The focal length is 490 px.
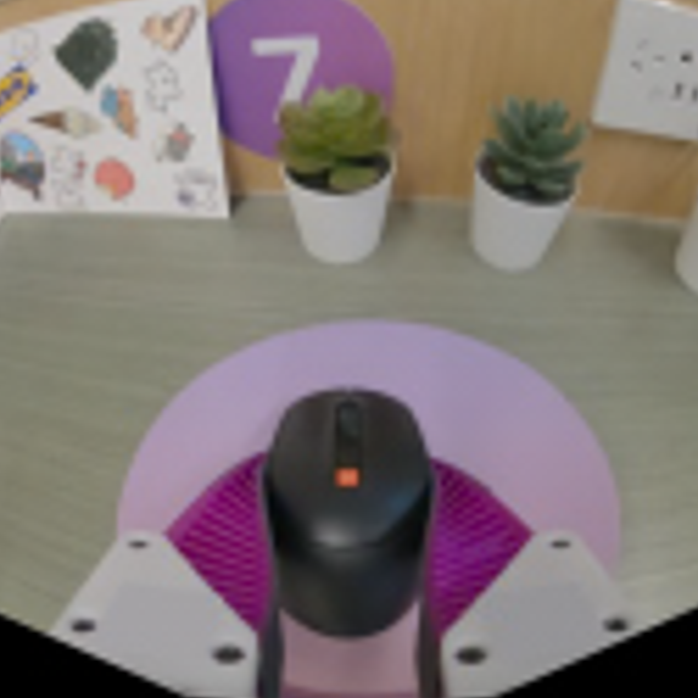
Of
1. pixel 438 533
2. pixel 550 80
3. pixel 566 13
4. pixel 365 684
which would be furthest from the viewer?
pixel 550 80

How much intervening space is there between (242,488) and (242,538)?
0.078 feet

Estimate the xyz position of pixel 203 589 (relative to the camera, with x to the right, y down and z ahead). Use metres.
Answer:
(-0.029, 0.050, 0.088)

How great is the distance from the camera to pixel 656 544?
0.622 ft

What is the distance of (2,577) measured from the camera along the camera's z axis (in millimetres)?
181

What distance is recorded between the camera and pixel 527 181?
0.23 m

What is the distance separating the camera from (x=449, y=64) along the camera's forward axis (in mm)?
230

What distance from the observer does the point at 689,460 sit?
0.689 feet

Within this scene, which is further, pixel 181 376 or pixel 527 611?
pixel 181 376

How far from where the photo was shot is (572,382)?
24.1 cm

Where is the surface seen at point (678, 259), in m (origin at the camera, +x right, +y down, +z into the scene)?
(0.226, -0.052, 0.275)

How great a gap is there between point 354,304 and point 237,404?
86mm

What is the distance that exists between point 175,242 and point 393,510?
242mm

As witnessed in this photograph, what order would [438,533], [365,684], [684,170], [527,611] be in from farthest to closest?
[684,170], [365,684], [438,533], [527,611]

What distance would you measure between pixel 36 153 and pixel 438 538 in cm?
35.0

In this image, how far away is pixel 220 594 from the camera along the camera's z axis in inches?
3.50

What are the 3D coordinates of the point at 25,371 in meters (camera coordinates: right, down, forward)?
(-0.194, 0.021, 0.247)

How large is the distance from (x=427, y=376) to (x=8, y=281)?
11.40 inches

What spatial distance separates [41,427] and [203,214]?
174 millimetres

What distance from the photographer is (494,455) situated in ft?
0.72

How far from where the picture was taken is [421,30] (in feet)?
0.71

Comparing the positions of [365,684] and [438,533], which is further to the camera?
[365,684]

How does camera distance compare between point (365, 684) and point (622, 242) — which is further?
point (622, 242)
